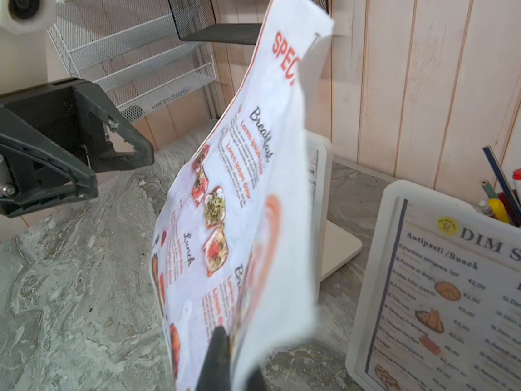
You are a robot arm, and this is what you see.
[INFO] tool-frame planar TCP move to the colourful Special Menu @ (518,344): Right 19 centimeters; down 11 centimeters.
